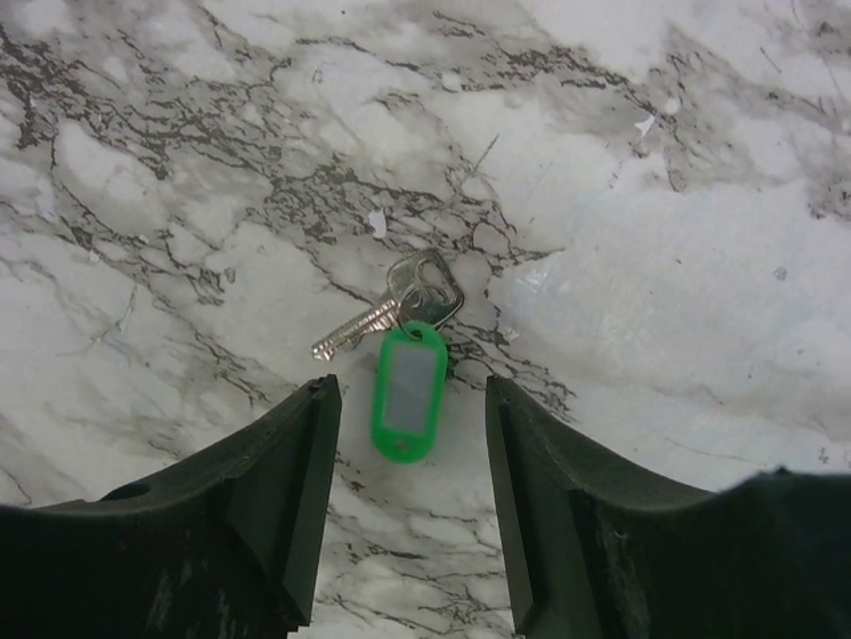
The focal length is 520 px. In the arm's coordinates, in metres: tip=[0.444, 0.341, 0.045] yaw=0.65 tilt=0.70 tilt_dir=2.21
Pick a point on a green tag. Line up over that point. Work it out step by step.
Green tag: pixel (408, 388)
Where the gripper would land: (411, 372)
Offset right in the image ≈ 0.000 m
Offset up in the image ≈ -0.005 m
Image right, in the arm's axes = (cos(yaw), sin(yaw)) = (cos(0.65), sin(0.65)) = (0.796, 0.605)
Image up, in the arm's axes = (-sin(yaw), cos(yaw)) = (-0.605, 0.796)
Move = offset right · image right + offset up · image up = 0.000 · (0.796, 0.605) + (-0.005) · (-0.605, 0.796) = (0.003, -0.004) m
New position = tip + move = (0.444, 0.341) + (0.003, -0.004) = (0.447, 0.337) m
Distance to move = √(0.003² + (-0.004)²) = 0.005 m
Lined up to begin with (within 0.02 m)? 0.005 < 0.02, so yes
